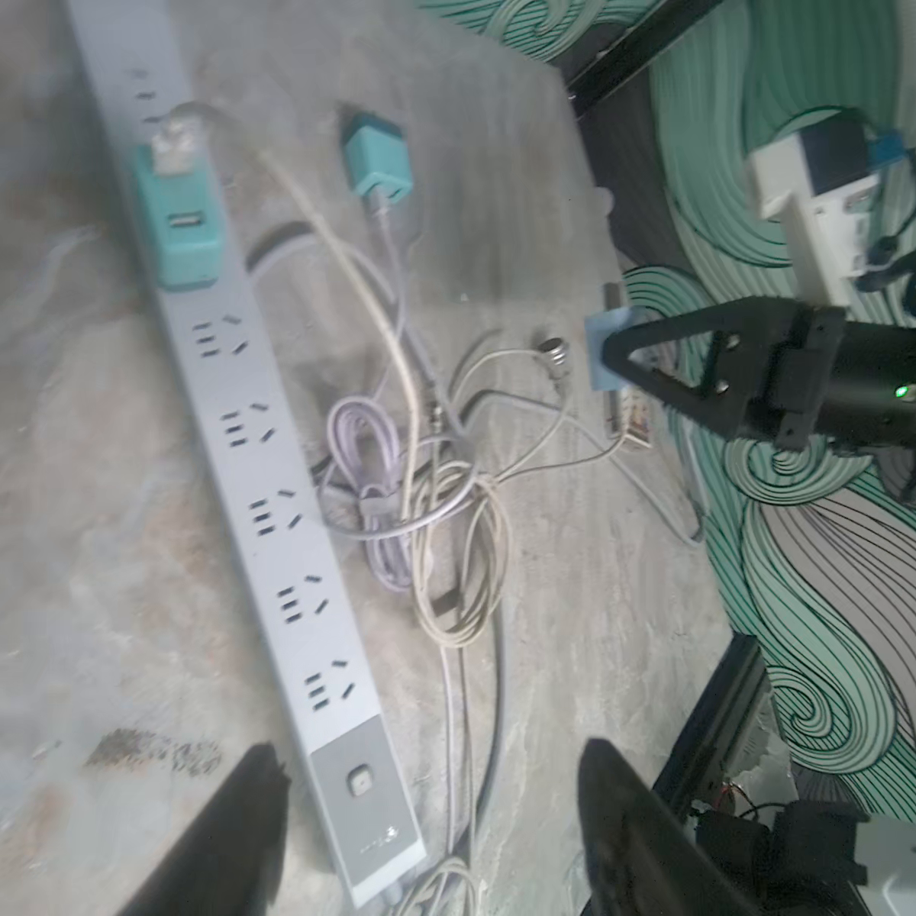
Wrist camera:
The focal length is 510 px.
If this photo were printed on thin paper, held up to a light and viewed from the back, on which side would the teal charger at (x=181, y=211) be: left or right?
right

Does the long white power strip lie within pixel columns 0 to width / 2?
yes

The long white power strip lands on which side, right or left, if the image is flipped side-to-side?
right

A hand reaching in from which edge of the photo is less likely to knock the teal charger, right or left?
right

